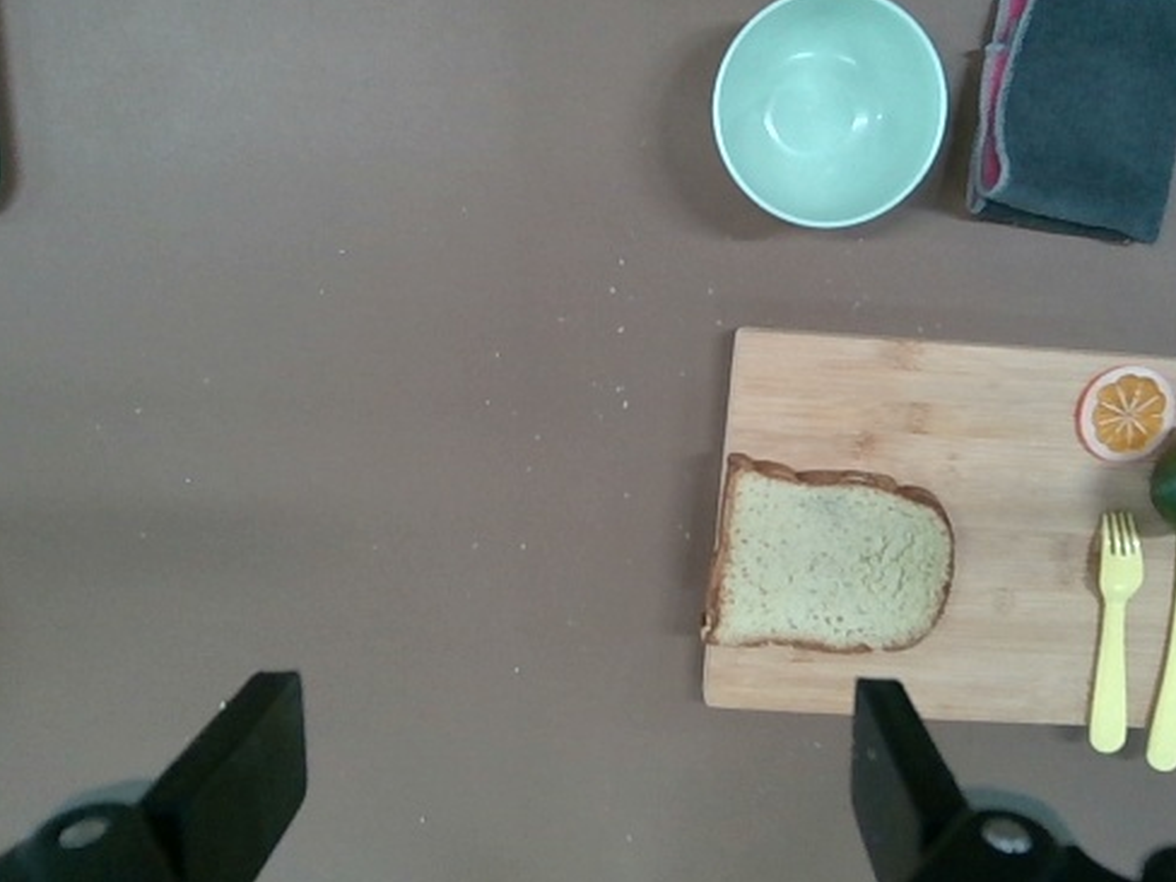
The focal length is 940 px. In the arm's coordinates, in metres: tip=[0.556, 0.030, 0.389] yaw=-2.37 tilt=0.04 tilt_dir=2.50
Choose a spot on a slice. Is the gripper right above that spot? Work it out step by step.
Slice: at (830, 553)
Going straight down, the gripper lands at: (619, 356)
Offset right in the image: about 0.120 m
Offset up in the image: about -0.111 m
Image right, in the arm's axes = (cos(yaw), sin(yaw)) = (cos(-2.37), sin(-2.37)) = (-0.717, -0.697)
Image up, in the arm's axes = (-sin(yaw), cos(yaw)) = (0.697, -0.717)
Move = offset right * image right + offset up * image up = 0.120 * (-0.717, -0.697) + (-0.111) * (0.697, -0.717) = (-0.163, -0.004) m
New position = tip + move = (0.556, 0.030) + (-0.163, -0.004) = (0.393, 0.026) m
Length of the move = sqrt((-0.163)^2 + (-0.004)^2) = 0.163 m
Lined up (within 0.02 m)? 0.163 >= 0.02, so no
